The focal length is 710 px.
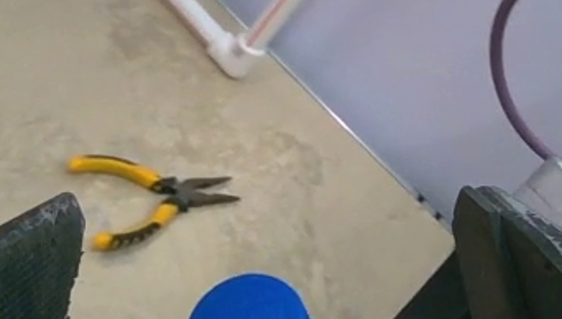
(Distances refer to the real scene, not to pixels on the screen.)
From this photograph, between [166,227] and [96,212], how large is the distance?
62 millimetres

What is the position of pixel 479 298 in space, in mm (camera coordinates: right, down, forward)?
(39, 27, 138)

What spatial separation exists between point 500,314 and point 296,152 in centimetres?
63.9

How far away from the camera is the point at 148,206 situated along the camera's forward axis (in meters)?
0.606

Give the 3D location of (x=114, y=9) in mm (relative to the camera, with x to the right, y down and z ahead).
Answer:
(-172, -157, 729)

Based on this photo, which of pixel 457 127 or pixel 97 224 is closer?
pixel 97 224

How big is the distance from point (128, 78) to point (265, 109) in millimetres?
160

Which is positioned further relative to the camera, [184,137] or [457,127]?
[457,127]

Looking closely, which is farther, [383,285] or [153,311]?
[383,285]

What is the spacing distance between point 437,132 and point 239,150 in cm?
27.0

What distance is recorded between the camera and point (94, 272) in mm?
544

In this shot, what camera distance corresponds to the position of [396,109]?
862 millimetres

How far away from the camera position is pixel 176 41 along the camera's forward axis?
0.756 meters

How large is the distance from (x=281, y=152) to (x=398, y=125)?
19.1 cm

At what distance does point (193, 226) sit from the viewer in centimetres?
62.4

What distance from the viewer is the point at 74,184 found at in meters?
0.580

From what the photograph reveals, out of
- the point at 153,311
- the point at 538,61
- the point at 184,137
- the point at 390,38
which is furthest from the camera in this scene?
the point at 390,38

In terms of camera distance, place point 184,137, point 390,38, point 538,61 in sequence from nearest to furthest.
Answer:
point 184,137 < point 538,61 < point 390,38

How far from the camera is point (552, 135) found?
0.779 meters

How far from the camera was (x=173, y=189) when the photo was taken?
62.0 cm

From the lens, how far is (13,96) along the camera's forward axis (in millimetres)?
594

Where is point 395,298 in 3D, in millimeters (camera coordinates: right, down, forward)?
(115, 137, 718)

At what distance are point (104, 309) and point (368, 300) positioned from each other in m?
0.269
